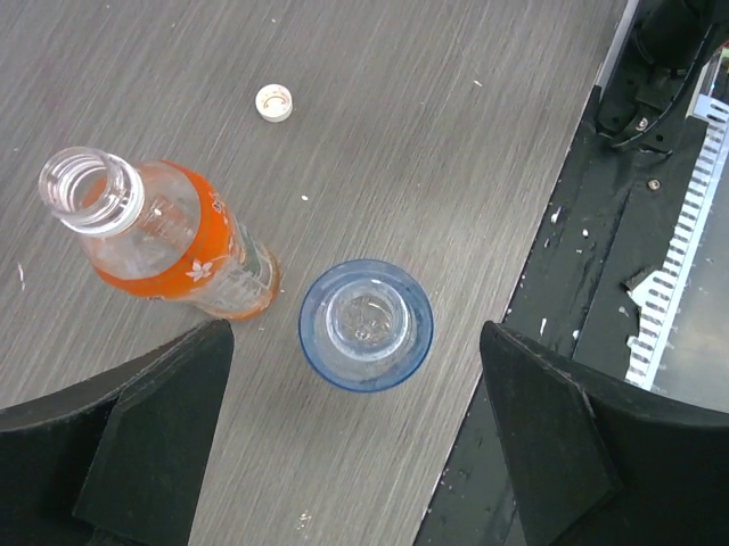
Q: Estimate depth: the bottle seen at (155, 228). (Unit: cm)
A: 17.4 cm.
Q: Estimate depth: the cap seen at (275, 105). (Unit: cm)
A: 38.9 cm.
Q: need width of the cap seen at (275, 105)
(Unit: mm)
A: 30 mm.
